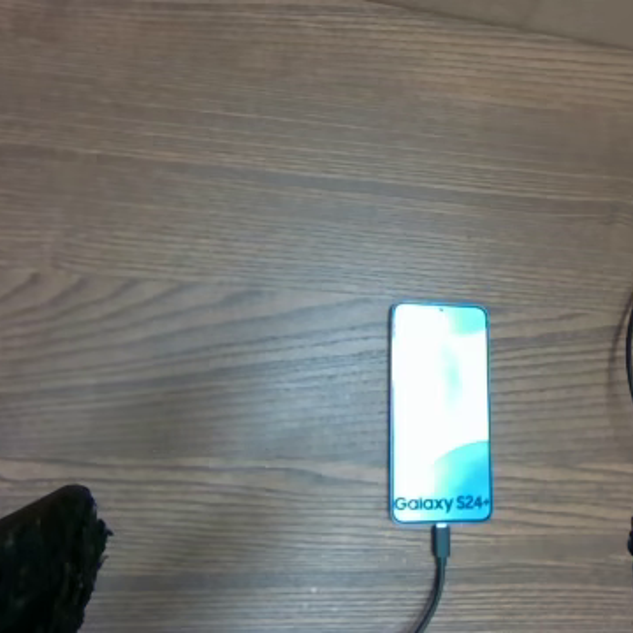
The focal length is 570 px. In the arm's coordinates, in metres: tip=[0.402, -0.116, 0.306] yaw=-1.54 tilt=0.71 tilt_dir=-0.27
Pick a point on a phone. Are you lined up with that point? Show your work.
Phone: pixel (438, 333)
Going straight down, the gripper lands at: (267, 459)
Error right in the image ≈ 0.120 m
Error up in the image ≈ 0.091 m
Image right, in the arm's axes = (cos(yaw), sin(yaw)) = (cos(-1.54), sin(-1.54)) = (0.031, -1.000)
Image up, in the arm's axes = (-sin(yaw), cos(yaw)) = (1.000, 0.031)
Move = error right × image right + error up × image up = 0.120 × (0.031, -1.000) + 0.091 × (1.000, 0.031) = (0.095, -0.117) m
Target = tip + move = (0.402, -0.116) + (0.095, -0.117) = (0.497, -0.233) m
Length of the move = √(0.095² + (-0.117)²) = 0.151 m
Lined up (within 0.02 m)? 0.151 ≥ 0.02, so no
